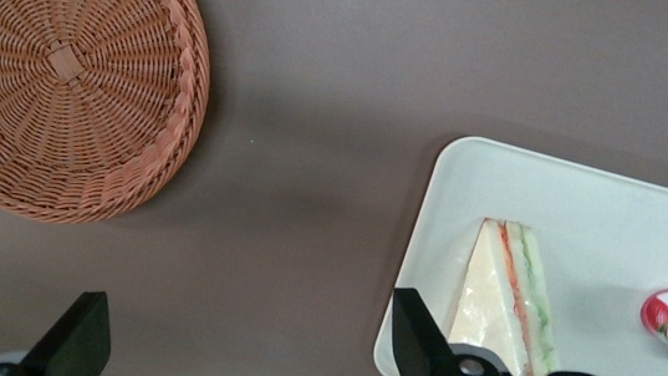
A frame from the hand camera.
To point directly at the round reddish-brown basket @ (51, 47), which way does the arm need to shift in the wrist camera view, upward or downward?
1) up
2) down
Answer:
1
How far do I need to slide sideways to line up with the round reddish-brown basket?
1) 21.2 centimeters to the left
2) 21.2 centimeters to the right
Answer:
1
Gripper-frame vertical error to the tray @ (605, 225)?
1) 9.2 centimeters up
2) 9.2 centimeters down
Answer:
2
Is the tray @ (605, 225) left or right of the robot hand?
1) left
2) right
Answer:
2
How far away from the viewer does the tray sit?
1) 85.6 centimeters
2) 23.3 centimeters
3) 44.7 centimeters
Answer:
3
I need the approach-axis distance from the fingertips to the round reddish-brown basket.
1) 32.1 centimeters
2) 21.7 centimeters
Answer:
1
